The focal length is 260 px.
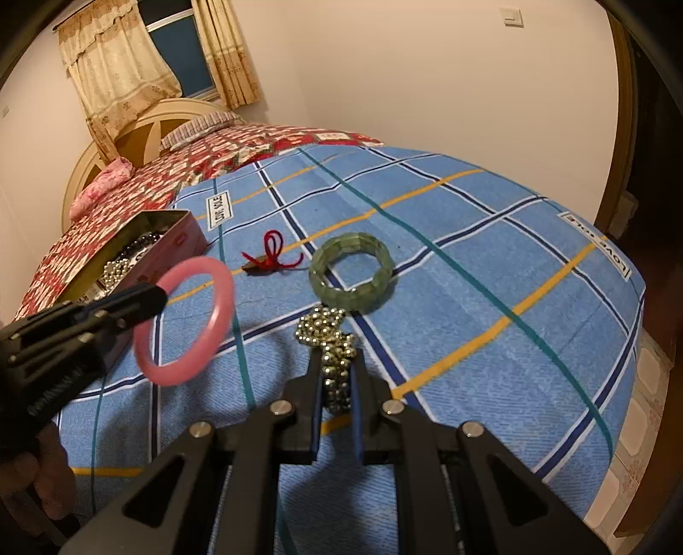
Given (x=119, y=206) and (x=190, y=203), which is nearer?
(x=190, y=203)

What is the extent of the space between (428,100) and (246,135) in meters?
0.930

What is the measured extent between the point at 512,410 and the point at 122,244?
0.448m

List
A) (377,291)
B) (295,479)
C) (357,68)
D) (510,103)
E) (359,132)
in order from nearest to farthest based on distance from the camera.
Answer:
(295,479) → (377,291) → (510,103) → (357,68) → (359,132)

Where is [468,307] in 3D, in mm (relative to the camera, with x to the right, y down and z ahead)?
(81, 9, 142)

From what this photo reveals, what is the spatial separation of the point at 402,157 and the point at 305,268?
0.719ft

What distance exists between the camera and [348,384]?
0.357 feet

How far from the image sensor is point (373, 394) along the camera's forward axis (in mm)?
86

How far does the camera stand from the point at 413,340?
5.48 inches

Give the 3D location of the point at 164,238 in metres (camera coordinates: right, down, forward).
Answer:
(-0.167, -0.053, 0.217)

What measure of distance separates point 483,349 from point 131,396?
24.4cm

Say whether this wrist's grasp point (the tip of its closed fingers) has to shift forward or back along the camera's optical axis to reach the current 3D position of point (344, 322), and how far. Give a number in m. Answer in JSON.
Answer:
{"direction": "forward", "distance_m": 0.033}

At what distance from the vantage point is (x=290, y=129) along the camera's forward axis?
0.748 meters

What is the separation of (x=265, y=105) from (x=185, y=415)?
254.9 cm

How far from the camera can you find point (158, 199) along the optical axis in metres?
0.478

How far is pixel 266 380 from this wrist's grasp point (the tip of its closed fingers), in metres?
0.045

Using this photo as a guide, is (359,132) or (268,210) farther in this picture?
(359,132)

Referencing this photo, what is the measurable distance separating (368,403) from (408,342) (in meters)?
0.066

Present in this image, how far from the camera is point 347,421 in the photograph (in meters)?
0.116

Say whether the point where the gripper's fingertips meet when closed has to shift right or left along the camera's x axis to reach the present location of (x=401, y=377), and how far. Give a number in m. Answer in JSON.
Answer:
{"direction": "right", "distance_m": 0.034}

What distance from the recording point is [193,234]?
0.250 metres

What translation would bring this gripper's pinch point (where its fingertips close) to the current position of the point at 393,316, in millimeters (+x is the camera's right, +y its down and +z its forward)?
(35, -22, 26)

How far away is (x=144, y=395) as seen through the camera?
14.6cm

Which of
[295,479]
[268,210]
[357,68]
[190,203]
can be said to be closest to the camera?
[295,479]

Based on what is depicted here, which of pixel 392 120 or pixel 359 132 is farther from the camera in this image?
pixel 359 132

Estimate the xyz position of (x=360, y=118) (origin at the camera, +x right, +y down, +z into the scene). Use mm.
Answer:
(196, -1231, 1566)

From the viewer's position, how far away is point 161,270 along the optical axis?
221 mm
